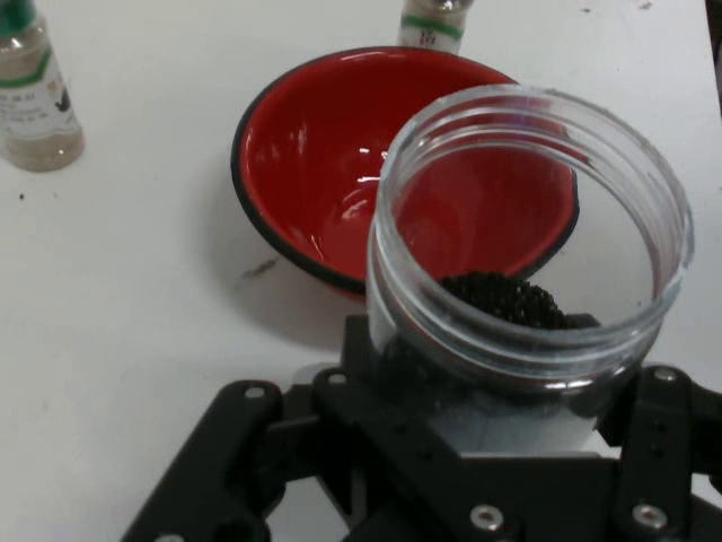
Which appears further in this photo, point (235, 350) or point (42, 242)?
point (42, 242)

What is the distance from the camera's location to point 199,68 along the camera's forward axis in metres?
0.421

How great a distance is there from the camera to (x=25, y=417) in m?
0.282

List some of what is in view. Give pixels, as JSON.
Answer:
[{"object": "jar", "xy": [530, 227]}]

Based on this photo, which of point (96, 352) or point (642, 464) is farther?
point (96, 352)

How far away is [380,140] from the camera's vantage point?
368 millimetres

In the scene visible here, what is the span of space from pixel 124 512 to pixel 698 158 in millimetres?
357

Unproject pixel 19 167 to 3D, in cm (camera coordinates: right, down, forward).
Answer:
(-17.9, -5.4, 36.0)

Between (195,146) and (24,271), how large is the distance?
11.2 centimetres

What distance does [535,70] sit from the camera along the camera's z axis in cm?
44.5

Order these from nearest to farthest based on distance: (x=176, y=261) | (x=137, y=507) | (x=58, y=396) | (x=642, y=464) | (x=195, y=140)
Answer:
(x=642, y=464), (x=137, y=507), (x=58, y=396), (x=176, y=261), (x=195, y=140)

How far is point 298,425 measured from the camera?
0.137 meters

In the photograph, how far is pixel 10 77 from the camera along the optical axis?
31.6cm

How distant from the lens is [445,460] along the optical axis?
107 millimetres

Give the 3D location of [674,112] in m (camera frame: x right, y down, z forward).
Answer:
(0.193, -0.098, 0.427)

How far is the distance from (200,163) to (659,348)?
0.826 feet

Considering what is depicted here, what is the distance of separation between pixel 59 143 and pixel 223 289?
0.119 meters

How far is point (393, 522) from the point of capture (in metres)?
0.102
